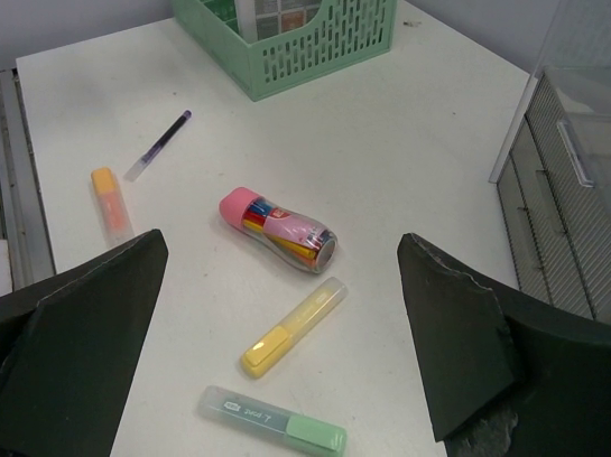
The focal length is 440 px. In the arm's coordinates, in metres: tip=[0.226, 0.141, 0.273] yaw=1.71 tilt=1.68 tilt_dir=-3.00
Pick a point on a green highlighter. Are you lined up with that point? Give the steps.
Green highlighter: pixel (293, 429)
Going straight down, the gripper lands at: (292, 456)
Gap right in the picture ~ 0.001 m
Gap up in the picture ~ 0.014 m
Picture right, in the arm's axes = (cos(yaw), sin(yaw)) = (cos(1.71), sin(1.71)) = (-0.139, 0.990)
Picture up, in the arm's axes = (-sin(yaw), cos(yaw)) = (-0.990, -0.139)
Move = gap right * picture right + gap up * picture up = 0.001 * (-0.139, 0.990) + 0.014 * (-0.990, -0.139) = (-0.014, -0.001) m
Target = tip + move = (0.226, 0.141) + (-0.014, -0.001) = (0.212, 0.140) m
Length of the move = sqrt((-0.014)**2 + (-0.001)**2) = 0.014 m
Lined up (within 0.02 m)? 0.014 < 0.02, so yes
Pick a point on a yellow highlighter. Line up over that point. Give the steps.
Yellow highlighter: pixel (266, 353)
Going straight down, the gripper lands at: (292, 456)
Gap right in the picture ~ -0.023 m
Gap up in the picture ~ 0.073 m
Picture right, in the arm's axes = (cos(yaw), sin(yaw)) = (cos(1.71), sin(1.71)) = (-0.139, 0.990)
Picture up, in the arm's axes = (-sin(yaw), cos(yaw)) = (-0.990, -0.139)
Move = gap right * picture right + gap up * picture up = -0.023 * (-0.139, 0.990) + 0.073 * (-0.990, -0.139) = (-0.069, -0.033) m
Target = tip + move = (0.226, 0.141) + (-0.069, -0.033) = (0.157, 0.108) m
Length of the move = sqrt((-0.069)**2 + (-0.033)**2) = 0.076 m
Already lined up (within 0.02 m)? 0.076 >= 0.02, so no
